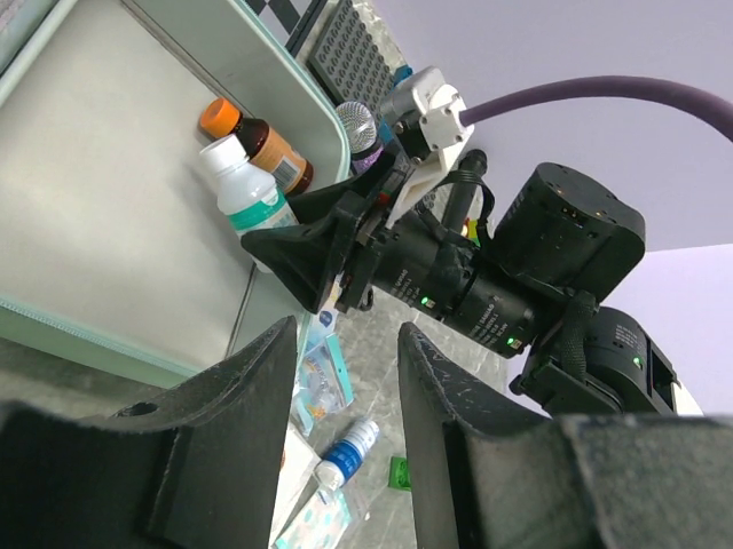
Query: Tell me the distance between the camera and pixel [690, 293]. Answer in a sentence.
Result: Its depth is about 87.5 cm.
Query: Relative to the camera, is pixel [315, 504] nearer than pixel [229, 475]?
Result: no
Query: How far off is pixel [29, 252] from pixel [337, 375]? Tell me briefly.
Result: About 30.0 cm, straight-line.
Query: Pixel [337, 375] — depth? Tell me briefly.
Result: 48.0 cm or so.
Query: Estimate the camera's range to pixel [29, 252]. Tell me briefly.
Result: Somewhere near 26.5 cm.
